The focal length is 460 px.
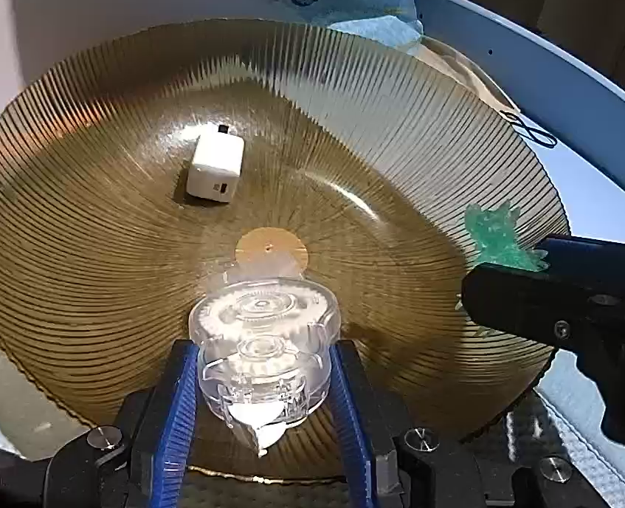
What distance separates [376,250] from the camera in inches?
9.99

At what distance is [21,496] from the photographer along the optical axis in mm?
60

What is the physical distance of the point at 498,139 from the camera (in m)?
0.241

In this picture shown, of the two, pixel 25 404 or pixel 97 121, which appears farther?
pixel 97 121

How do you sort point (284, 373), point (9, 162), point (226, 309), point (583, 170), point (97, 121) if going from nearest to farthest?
point (284, 373) → point (226, 309) → point (9, 162) → point (97, 121) → point (583, 170)

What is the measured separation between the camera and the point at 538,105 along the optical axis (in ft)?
1.402

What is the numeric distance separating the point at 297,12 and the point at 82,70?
0.783ft

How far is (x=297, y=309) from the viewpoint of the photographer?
142 millimetres

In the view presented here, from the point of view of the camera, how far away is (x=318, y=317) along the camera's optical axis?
138 millimetres

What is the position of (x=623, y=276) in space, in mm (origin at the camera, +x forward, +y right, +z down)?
(138, 115, 9)

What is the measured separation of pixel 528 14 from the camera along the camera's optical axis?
85.8 centimetres

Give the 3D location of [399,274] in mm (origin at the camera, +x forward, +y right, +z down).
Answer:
(245, 48, 11)

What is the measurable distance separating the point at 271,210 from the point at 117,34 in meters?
0.194

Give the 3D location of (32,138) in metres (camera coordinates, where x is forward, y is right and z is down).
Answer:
(0.187, -0.137, -0.057)

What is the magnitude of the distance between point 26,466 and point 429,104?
0.273 m

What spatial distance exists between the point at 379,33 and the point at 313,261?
272 millimetres

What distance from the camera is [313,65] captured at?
11.39 inches

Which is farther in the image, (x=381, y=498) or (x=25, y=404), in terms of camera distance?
(x=25, y=404)

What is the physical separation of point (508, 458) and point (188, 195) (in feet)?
0.722

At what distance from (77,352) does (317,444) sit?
9.5 cm

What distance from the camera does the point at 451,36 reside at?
46.0 cm

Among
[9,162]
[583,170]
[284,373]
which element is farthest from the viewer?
[583,170]

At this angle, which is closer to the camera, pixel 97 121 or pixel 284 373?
pixel 284 373
